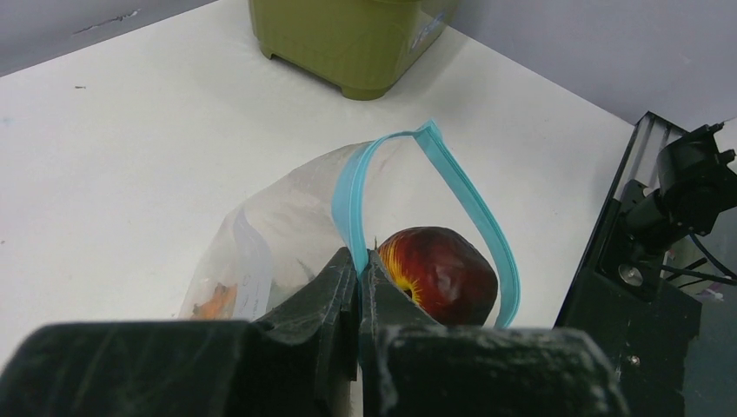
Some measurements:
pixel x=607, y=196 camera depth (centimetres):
53.9
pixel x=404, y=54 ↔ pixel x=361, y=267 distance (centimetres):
46.5
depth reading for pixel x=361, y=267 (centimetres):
12.6
